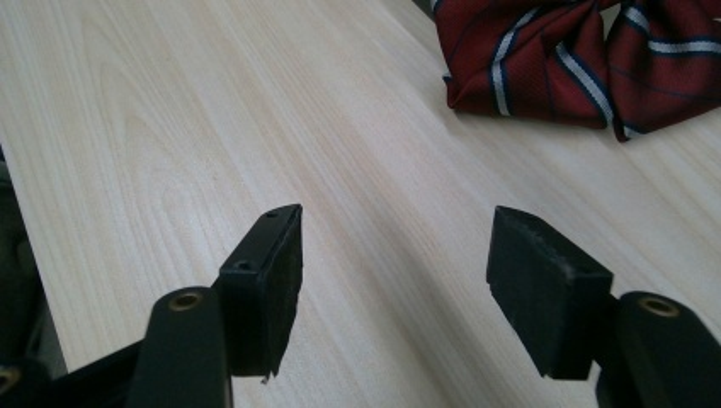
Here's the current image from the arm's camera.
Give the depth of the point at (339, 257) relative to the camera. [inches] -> Around 6.2 inches.
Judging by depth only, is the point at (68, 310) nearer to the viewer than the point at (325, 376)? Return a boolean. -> False
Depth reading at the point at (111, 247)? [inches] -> Around 6.8 inches.
